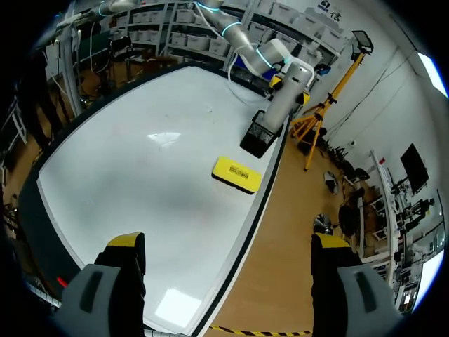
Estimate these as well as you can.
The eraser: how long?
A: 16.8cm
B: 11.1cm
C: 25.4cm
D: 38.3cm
B
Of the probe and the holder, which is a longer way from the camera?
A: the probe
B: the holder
B
